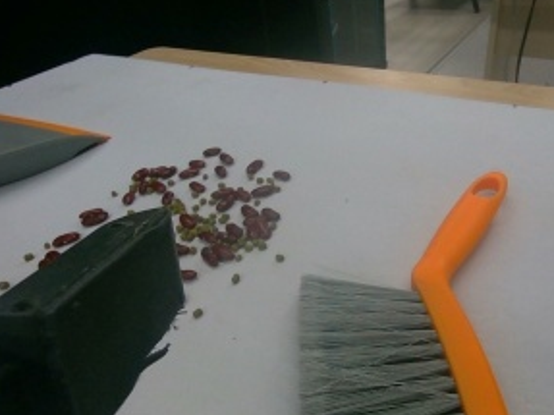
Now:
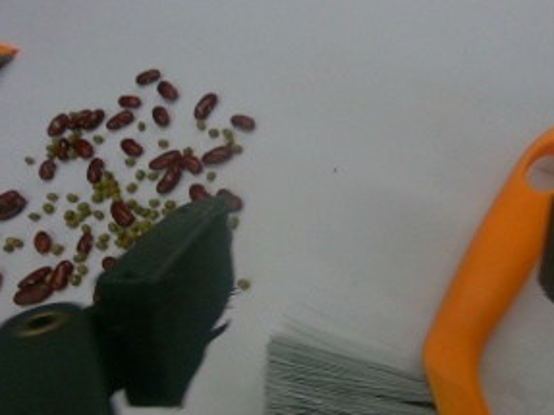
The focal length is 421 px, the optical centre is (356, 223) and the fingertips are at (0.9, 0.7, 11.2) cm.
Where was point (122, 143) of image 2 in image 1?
[190, 184]
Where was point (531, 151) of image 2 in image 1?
[477, 182]
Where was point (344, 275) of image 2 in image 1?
[354, 252]
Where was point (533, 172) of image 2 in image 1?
[478, 194]
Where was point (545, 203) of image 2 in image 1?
[486, 200]
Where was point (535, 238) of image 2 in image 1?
[482, 216]
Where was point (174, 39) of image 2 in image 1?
[232, 133]
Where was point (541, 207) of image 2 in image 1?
[483, 202]
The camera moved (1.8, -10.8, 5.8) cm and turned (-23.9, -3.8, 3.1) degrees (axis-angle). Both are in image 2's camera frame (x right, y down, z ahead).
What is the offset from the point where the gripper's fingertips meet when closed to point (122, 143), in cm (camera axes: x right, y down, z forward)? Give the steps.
In image 1: (190, 184)
Lens distortion: small
Corrected for the turn = (190, 184) rotated by (23.9, 3.8, -3.1) degrees = (195, 2)
Disparity in y = 2 - 143 = -141 px
Pixels from centre = 2 - 223 = -221 px
Depth = (focal length · move down - pixels from centre · move ahead) / disparity = (421 · (-10.8) - (-221) · 5.8) / (-141) = (-4546.8 - (-1281.8)) / (-141) = -3265 / (-141) = 23.2 cm
Right of the camera = (x - centre x) · depth / focal length = (122 - 356) · 23.2 / 421 = -12.9 cm
Down from the camera = (y - centre y) · depth / focal length = (143 - 223) · 23.2 / 421 = -4.4 cm
Offset = (right, down, depth) - fingertips = (-12.9, -4.4, 23.2) - (0.9, 0.7, 11.2) = (-13.8, -5.1, 12.0) cm
Between the fingers? no
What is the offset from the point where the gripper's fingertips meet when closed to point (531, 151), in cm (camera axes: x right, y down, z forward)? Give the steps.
In image 1: (477, 182)
Lens distortion: small
Corrected for the turn = (477, 182) rotated by (23.9, 3.8, -3.1) degrees = (521, -27)
Disparity in y = -27 - 151 = -178 px
Pixels from centre = -27 - 223 = -250 px
Depth = (focal length · move down - pixels from centre · move ahead) / disparity = (421 · (-10.8) - (-250) · 5.8) / (-178) = (-4546.8 - (-1450)) / (-178) = -3096.8 / (-178) = 17.4 cm
Right of the camera = (x - centre x) · depth / focal length = (531 - 356) · 17.4 / 421 = 7.2 cm
Down from the camera = (y - centre y) · depth / focal length = (151 - 223) · 17.4 / 421 = -3.0 cm
Offset = (right, down, depth) - fingertips = (7.2, -3.0, 17.4) - (0.9, 0.7, 11.2) = (6.3, -3.7, 6.2) cm
Between the fingers? no
